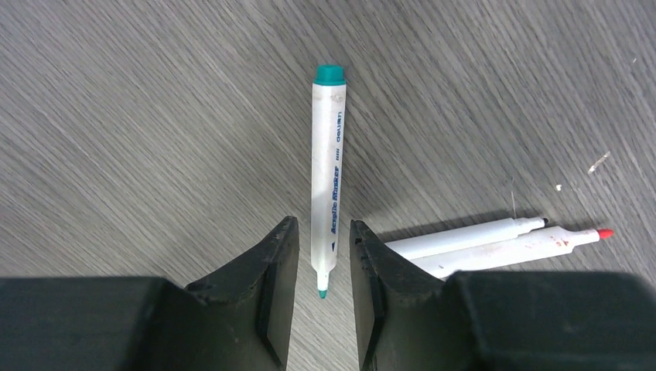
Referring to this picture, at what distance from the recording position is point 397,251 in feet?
0.509

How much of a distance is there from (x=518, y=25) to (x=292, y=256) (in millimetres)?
121

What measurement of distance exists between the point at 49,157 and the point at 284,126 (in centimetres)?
11.6

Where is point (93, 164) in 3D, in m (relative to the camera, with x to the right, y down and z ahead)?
(-0.112, -0.011, 0.157)

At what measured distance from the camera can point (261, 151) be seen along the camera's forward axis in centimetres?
14.9

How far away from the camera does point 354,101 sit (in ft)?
0.452

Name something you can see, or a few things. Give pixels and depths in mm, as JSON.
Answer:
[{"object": "teal-tipped white pen", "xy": [326, 170], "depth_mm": 139}]

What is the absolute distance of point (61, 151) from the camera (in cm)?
15.6

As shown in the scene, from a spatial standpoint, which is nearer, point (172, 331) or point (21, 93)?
point (172, 331)

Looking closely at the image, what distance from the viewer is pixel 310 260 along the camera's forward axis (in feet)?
0.552

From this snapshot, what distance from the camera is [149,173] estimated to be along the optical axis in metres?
0.157

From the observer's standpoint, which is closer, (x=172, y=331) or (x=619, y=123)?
(x=172, y=331)

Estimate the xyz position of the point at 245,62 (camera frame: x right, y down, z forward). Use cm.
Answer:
(-3.3, -5.0, 13.5)

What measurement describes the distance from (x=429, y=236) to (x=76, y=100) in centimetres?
17.0

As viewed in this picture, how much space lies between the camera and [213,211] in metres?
0.162

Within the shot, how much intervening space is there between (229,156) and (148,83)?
1.76 inches

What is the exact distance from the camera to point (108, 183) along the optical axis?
161 millimetres

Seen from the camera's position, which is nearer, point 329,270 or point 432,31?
point 432,31
